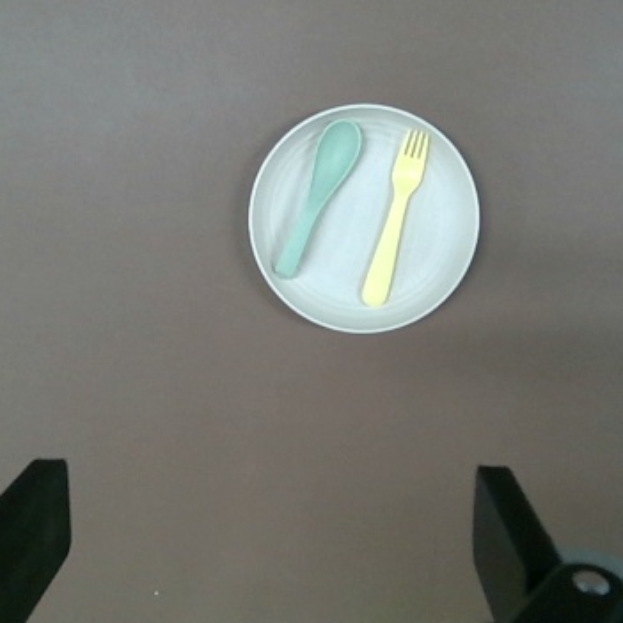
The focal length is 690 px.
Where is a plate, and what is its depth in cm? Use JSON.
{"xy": [442, 219], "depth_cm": 61.4}
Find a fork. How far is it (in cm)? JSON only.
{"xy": [407, 174], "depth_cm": 60.7}
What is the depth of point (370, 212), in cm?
61.7
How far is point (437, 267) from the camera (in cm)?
61.9
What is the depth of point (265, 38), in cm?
60.3
